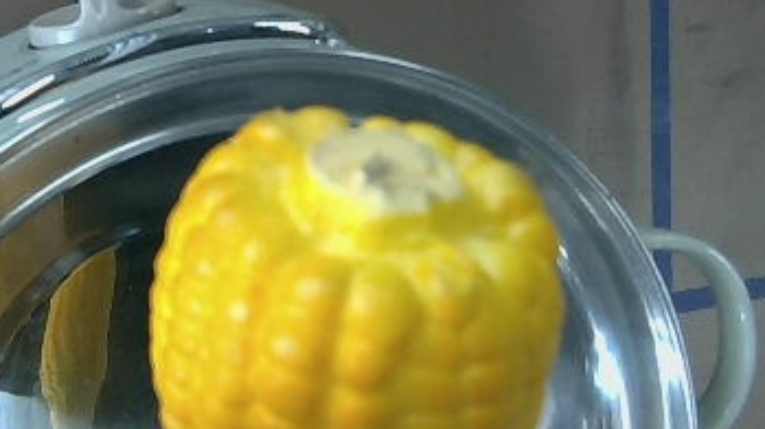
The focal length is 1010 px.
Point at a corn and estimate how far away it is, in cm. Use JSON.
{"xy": [356, 318], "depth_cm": 10.8}
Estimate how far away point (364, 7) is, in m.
0.38
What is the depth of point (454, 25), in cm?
39.2
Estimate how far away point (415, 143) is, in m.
0.12
